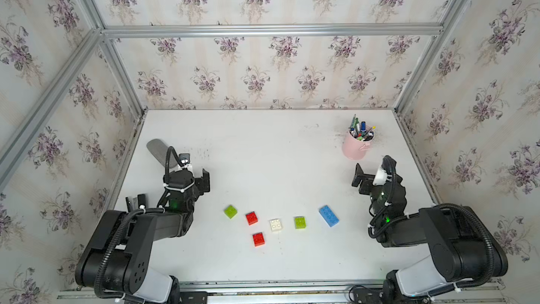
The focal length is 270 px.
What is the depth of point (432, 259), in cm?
50.3
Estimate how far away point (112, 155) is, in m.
1.06
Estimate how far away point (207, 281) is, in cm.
79.6
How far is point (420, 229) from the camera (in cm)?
56.8
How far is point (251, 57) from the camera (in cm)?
106.7
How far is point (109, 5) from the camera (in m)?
0.90
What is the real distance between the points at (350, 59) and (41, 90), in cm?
101.3
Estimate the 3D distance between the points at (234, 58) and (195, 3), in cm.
24.0
